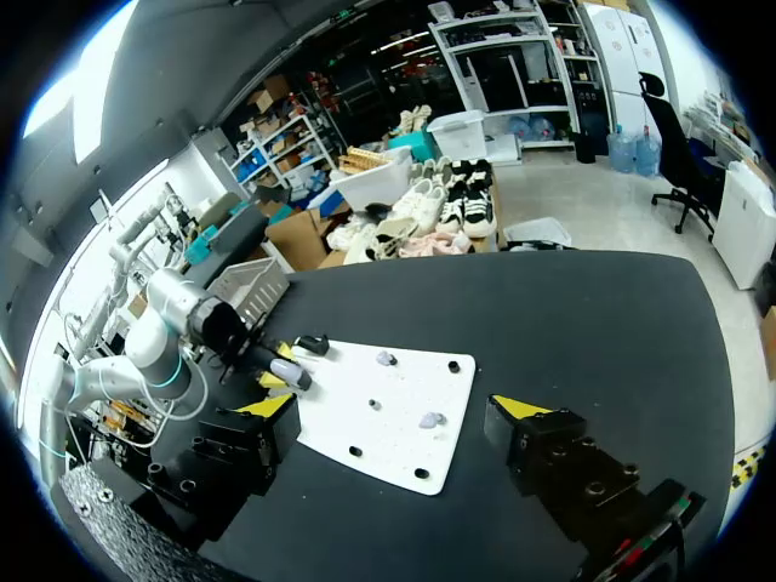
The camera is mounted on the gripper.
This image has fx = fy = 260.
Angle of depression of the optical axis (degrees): 39
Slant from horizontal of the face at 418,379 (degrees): 1
